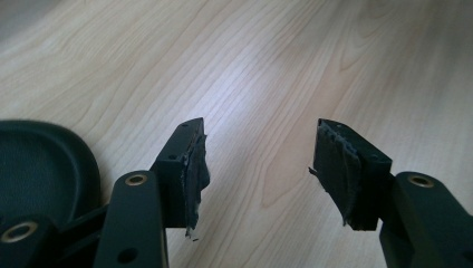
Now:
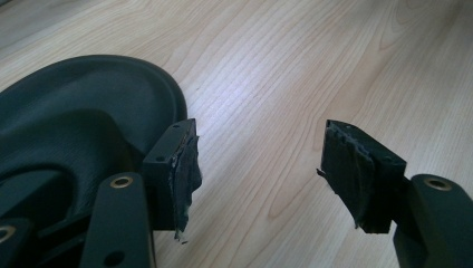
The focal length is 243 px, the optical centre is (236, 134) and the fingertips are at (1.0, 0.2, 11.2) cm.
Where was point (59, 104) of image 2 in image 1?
out of view
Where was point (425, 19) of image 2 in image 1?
[391, 28]
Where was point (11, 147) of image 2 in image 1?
out of view
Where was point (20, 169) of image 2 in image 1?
out of view
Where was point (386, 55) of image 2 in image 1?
[349, 75]
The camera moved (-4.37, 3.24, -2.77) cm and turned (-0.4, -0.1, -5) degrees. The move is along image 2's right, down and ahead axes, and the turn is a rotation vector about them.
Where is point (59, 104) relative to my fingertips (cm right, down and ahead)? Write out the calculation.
Same point in image 1: out of view, so can't triangulate
Depth by eye ≈ 14.8 cm
Right of the camera = (x − centre x) × depth / focal length = (59 − 236) × 14.8 / 243 = -10.8 cm
Down from the camera = (y − centre y) × depth / focal length = (104 − 134) × 14.8 / 243 = -1.8 cm
Offset = (right, down, depth) − fingertips = (-10.8, -1.8, 14.8) − (1.0, 0.2, 11.2) = (-11.8, -2.0, 3.6) cm
Between the fingers? no
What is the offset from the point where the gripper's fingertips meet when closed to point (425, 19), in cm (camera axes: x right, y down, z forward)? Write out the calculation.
Same point in image 1: (391, 28)
Lens distortion: small
With the camera's turn undone = (391, 28) rotated by (0.4, 0.1, 5) degrees = (401, 40)
Shift in x = 401 − 425 = -24 px
Pixels from centre = 401 − 236 = 165 px
Depth = (focal length × move right − pixels from centre × move ahead) / shift = (243 × (-4.37) − 165 × (-2.77)) / (-24) = (-1061.91 − (-457.05)) / (-24) = -604.86 / (-24) = 25.2 cm
Right of the camera ≈ 19.8 cm
Down from the camera ≈ -12.0 cm
Offset = (right, down, depth) − fingertips = (19.8, -12.0, 25.2) − (1.0, 0.2, 11.2) = (18.8, -12.2, 14.0) cm
Between the fingers? no
